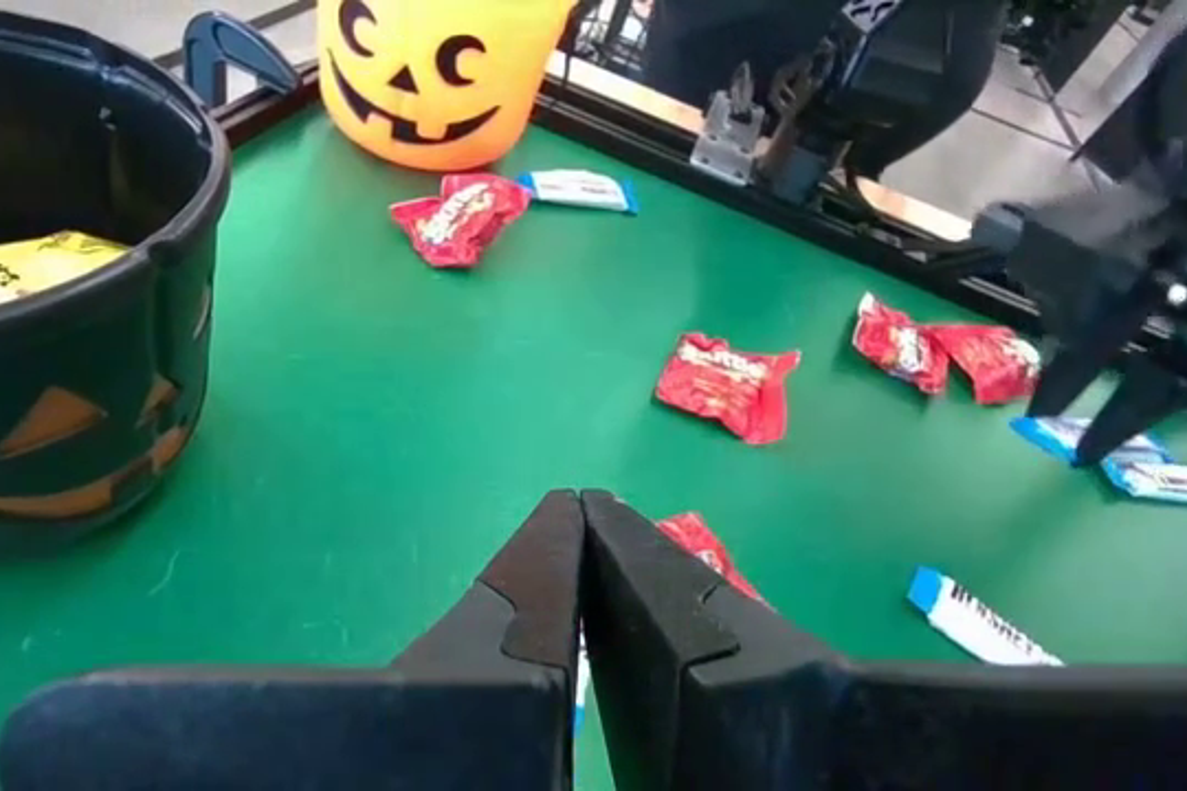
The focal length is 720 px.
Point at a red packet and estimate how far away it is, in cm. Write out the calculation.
Location: (722, 383)
Endpoints: (660, 375), (785, 400)
Apparent span = √((785 - 660)² + (400 - 375)²) = 127 px
Physical span ≈ 7.5 cm
Distance = focal length × physical span / apparent span = 720 × 7.5 / 127 = 42.5 cm
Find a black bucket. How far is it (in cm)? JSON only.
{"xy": [3, 132], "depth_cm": 27.8}
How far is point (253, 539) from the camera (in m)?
0.290
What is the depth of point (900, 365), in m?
0.475
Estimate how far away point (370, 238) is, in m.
0.441
